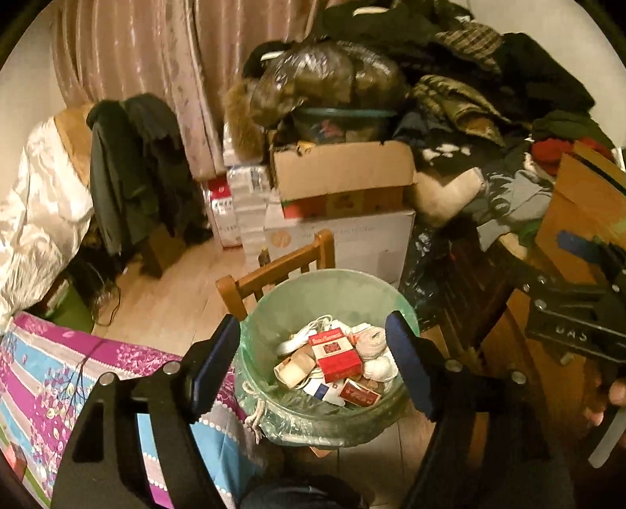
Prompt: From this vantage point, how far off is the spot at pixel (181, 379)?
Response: 0.069 m

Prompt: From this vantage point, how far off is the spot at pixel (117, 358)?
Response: 0.295 m

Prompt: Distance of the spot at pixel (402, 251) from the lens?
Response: 0.850 m

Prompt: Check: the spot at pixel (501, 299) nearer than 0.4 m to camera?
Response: Nope

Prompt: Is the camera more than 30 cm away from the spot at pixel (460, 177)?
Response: Yep

